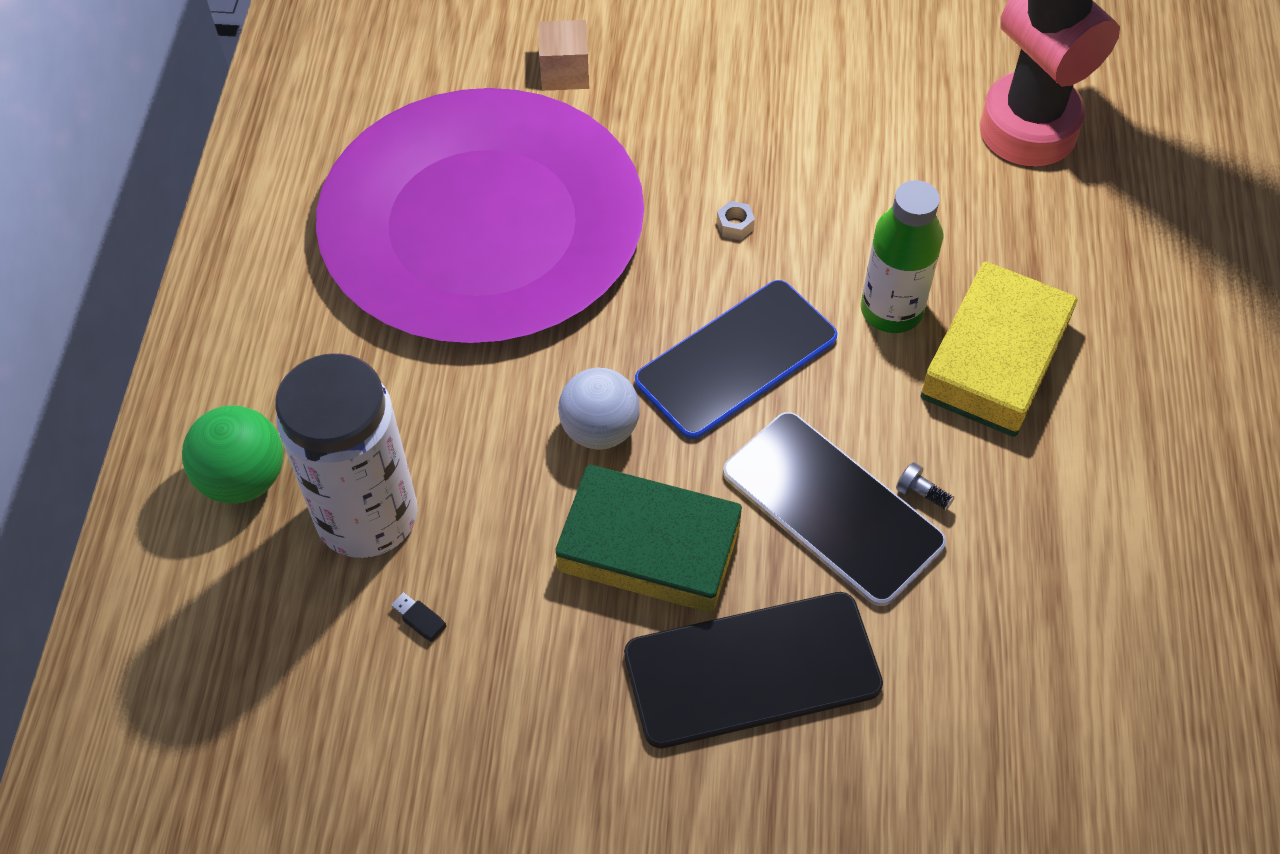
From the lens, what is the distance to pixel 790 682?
0.990 m

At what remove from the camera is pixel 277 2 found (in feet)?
4.357

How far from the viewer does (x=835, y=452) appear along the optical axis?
1080 millimetres

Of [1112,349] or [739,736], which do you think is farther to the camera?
[1112,349]

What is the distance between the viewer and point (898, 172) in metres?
1.225

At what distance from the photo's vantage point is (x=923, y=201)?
1047 millimetres

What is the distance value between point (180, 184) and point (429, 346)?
64.0cm

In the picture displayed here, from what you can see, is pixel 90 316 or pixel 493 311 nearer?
pixel 493 311

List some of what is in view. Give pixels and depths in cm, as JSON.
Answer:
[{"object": "bolt", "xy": [922, 486], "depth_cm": 105.6}, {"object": "cube", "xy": [563, 55], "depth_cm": 124.0}]

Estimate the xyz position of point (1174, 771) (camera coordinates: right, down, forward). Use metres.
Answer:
(0.334, 0.215, 0.966)

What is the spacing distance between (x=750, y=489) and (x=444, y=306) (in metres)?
0.270

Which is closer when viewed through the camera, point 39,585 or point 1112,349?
point 1112,349

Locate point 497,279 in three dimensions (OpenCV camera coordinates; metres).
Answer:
(-0.107, -0.111, 1.166)

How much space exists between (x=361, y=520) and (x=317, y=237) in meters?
0.273

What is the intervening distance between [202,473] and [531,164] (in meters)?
0.373

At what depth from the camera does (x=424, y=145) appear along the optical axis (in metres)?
1.230

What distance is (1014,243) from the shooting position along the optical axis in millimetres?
1187

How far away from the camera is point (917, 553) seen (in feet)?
3.405
